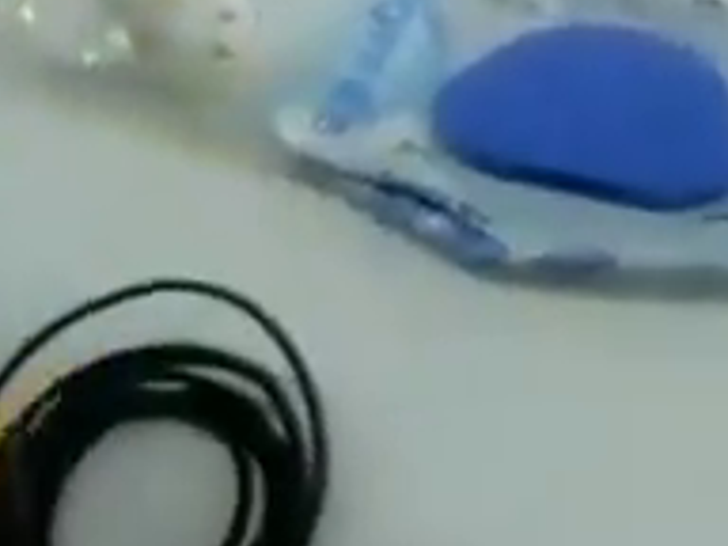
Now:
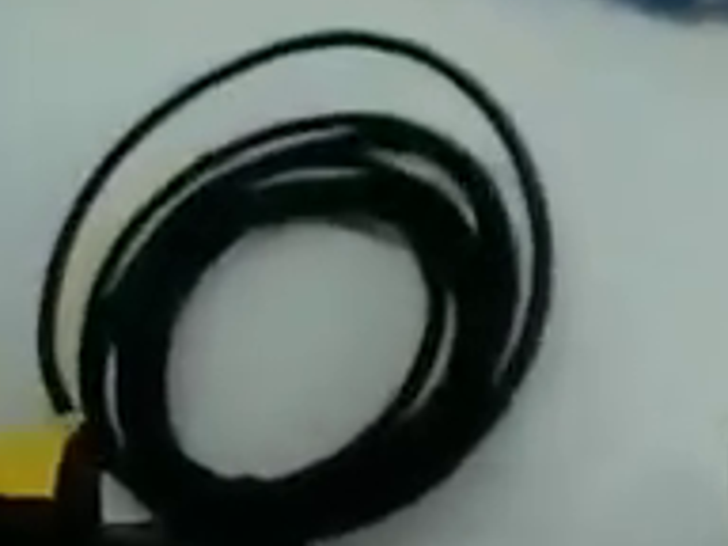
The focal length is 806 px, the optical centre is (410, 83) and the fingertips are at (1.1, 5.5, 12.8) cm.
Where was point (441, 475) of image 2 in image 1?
out of view
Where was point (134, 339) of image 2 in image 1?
[26, 496]
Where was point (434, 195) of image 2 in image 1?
[251, 420]
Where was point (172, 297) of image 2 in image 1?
[59, 471]
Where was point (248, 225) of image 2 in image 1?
[116, 419]
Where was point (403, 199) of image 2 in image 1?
[230, 411]
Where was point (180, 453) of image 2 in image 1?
out of view
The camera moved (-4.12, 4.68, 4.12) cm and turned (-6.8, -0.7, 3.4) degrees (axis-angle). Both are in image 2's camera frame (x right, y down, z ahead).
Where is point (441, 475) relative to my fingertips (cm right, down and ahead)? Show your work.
In image 1: out of view, so can't triangulate
Estimated depth: about 13.5 cm
Right of the camera: about 0.6 cm
Down from the camera: about 7.2 cm
Offset = (right, down, depth) - fingertips = (0.6, 7.2, 13.5) - (1.1, 5.5, 12.8) = (-0.5, 1.7, 0.7) cm
Between the fingers? maybe
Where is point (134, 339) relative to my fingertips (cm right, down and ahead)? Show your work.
In image 1: (26, 496)
Lens distortion: too large to triangulate
Estimated depth: about 17.1 cm
Right of the camera: about -6.3 cm
Down from the camera: about 5.9 cm
Offset = (right, down, depth) - fingertips = (-6.3, 5.9, 17.1) - (1.1, 5.5, 12.8) = (-7.4, 0.4, 4.3) cm
Between the fingers? no
